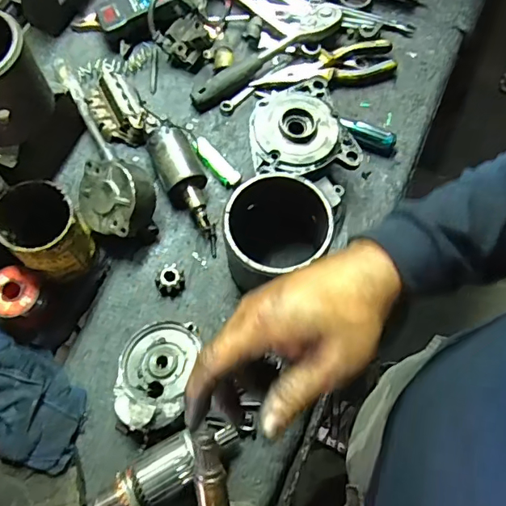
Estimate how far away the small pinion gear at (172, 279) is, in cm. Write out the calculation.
Edge pixels: (173, 264), (173, 297)
Physical size across the view ~ 3.9 cm
Apparent size = 297 - 264 = 33 px
Focal length ~ 490 px
Distance from the camera = focal length * physical size / apparent size = 490 * 3.9 / 33 = 57.9 cm
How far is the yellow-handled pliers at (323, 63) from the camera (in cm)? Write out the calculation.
Edge pixels: (249, 85), (394, 60)
Physical size across the view ~ 20.0 cm
Apparent size = sqrt((394 - 249)**2 + (85 - 60)**2) = 147 px
Distance from the camera = focal length * physical size / apparent size = 490 * 20.0 / 147 = 66.7 cm
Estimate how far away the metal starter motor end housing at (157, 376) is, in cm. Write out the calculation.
Edge pixels: (169, 321), (138, 431)
Physical size across the view ~ 12.0 cm
Apparent size = sqrt((169 - 138)**2 + (431 - 321)**2) = 114 px
Distance from the camera = focal length * physical size / apparent size = 490 * 12.0 / 114 = 51.6 cm
